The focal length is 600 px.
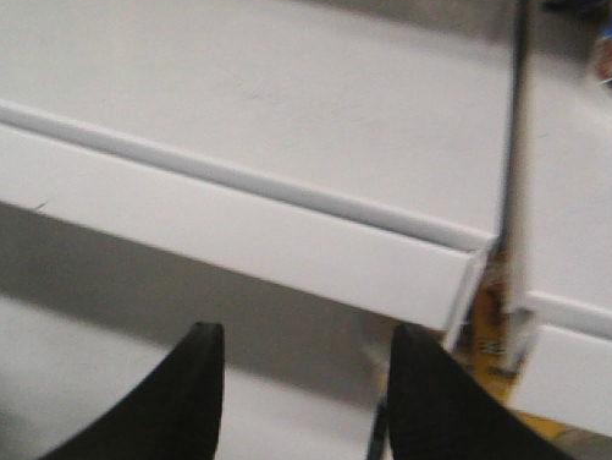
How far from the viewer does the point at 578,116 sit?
0.896ft

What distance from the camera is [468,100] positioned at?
27.6 centimetres

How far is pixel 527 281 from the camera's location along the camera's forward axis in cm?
18.5

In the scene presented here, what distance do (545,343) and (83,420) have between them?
0.386 meters

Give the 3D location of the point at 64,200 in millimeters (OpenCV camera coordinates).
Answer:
(-90, -11, 226)

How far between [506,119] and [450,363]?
0.632 ft

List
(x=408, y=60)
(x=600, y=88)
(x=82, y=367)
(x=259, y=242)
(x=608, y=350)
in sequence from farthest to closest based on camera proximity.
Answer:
1. (x=82, y=367)
2. (x=408, y=60)
3. (x=600, y=88)
4. (x=259, y=242)
5. (x=608, y=350)

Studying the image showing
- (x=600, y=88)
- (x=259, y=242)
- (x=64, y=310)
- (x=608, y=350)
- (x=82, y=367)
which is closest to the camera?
(x=608, y=350)

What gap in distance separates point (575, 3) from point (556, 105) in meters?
0.130

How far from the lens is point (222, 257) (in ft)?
0.720

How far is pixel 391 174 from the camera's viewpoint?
0.722 feet

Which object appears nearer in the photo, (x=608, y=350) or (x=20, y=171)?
(x=608, y=350)

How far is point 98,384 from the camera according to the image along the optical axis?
48.5 centimetres

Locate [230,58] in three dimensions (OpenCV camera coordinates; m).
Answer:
(-0.035, -0.079, 0.275)

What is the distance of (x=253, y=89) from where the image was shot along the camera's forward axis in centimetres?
25.5

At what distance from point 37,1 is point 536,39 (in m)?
0.267

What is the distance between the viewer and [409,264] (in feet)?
0.665

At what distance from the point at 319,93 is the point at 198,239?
0.089 metres

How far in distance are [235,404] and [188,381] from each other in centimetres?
41.2

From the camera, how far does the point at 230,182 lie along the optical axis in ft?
0.697

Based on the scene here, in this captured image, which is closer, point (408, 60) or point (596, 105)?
point (596, 105)

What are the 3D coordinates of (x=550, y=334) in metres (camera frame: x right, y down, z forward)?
(0.071, 0.030, 0.176)

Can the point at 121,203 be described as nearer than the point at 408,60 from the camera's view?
Yes
